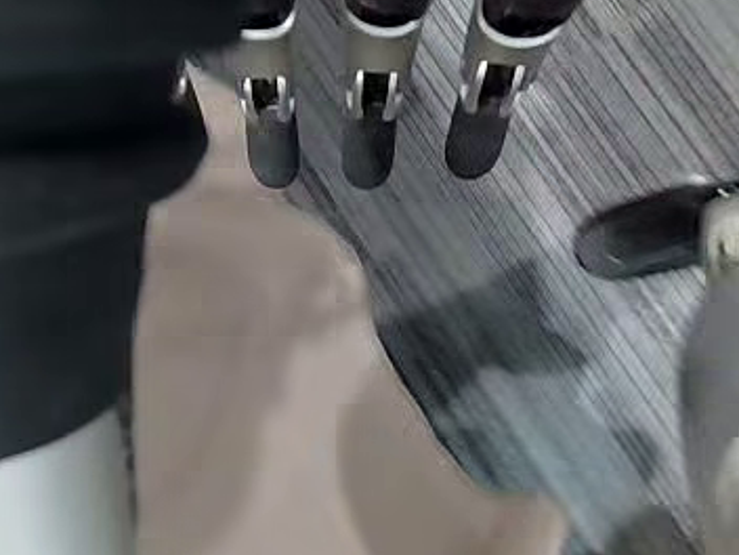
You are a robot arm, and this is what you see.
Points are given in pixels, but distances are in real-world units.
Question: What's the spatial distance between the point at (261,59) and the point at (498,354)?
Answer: 0.551 m

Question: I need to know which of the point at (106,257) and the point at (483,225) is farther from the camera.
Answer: The point at (483,225)

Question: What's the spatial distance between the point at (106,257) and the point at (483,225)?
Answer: 0.614 m

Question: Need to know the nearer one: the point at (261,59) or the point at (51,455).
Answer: The point at (51,455)

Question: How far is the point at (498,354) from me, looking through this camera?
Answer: 0.657 m

